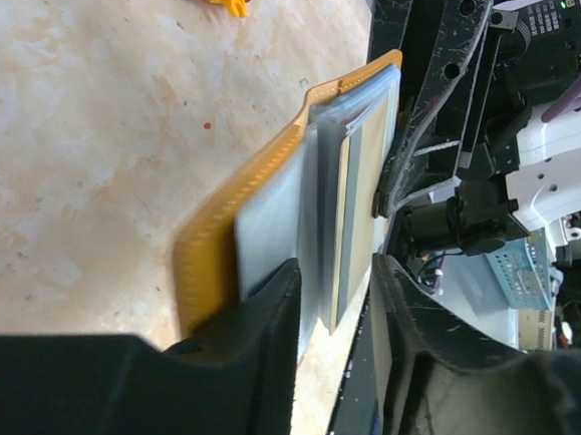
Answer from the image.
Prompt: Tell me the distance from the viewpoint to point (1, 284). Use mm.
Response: Approximately 207 millimetres.

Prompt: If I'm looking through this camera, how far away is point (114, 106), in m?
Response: Its depth is about 0.267 metres.

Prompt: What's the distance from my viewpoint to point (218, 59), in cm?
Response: Maybe 34.4 centimetres.

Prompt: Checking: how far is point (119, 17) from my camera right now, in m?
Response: That's 0.281 metres.

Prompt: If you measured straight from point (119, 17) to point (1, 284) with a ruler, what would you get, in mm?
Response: Around 173 millimetres, point to point.

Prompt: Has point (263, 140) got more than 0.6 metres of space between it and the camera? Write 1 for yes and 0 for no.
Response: 0

